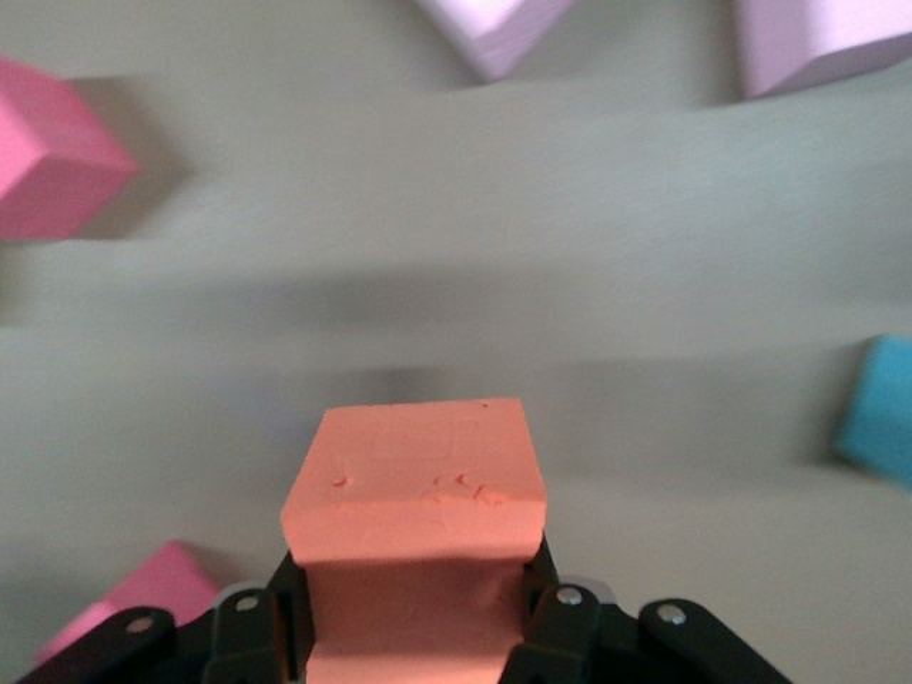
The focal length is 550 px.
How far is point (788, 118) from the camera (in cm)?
24.7
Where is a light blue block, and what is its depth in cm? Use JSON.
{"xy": [875, 433], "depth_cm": 24.9}
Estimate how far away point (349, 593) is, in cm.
13.1
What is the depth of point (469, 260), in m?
0.278
